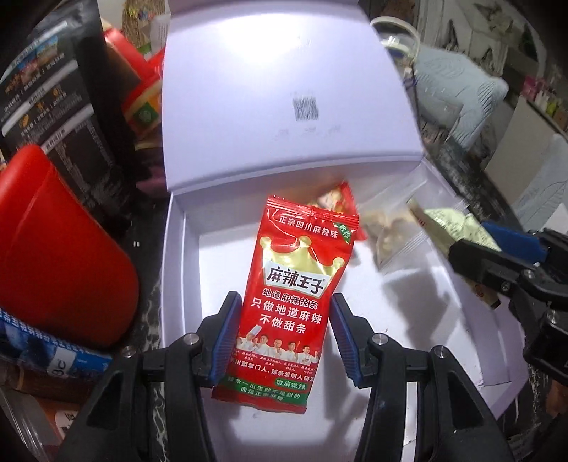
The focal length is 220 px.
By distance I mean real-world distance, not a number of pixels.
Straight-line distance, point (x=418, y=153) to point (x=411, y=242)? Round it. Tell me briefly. approx 3 inches
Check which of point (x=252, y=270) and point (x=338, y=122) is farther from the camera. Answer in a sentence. I think point (x=338, y=122).
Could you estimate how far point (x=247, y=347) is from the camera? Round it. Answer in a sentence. Its depth is about 4 inches.
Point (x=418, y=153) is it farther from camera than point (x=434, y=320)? Yes.
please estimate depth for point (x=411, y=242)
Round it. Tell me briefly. About 6 inches.
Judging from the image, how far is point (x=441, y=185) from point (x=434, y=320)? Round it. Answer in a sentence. I get 4 inches.
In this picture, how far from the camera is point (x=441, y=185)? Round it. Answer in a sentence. That's 6 inches.
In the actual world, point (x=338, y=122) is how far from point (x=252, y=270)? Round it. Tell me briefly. ~5 inches
